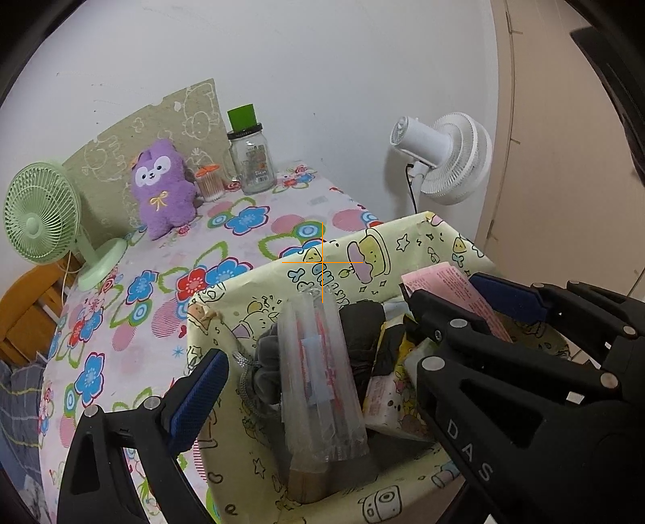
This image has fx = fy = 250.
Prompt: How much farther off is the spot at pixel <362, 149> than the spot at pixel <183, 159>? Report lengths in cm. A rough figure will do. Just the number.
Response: 22

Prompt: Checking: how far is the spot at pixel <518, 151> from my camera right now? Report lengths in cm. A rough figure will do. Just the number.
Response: 67

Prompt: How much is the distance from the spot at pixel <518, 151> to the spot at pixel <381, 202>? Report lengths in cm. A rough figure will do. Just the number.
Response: 66

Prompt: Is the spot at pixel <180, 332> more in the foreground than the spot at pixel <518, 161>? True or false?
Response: True

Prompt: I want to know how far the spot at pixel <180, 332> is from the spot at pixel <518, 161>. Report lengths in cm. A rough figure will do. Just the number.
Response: 120

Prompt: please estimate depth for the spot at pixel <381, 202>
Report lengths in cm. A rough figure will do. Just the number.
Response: 81

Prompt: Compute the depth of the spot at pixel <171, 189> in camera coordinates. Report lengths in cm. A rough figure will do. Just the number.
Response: 40

